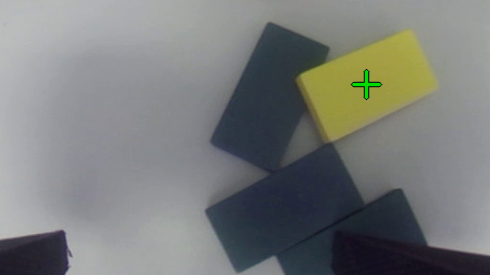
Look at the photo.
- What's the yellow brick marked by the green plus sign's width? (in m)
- approximately 0.021 m
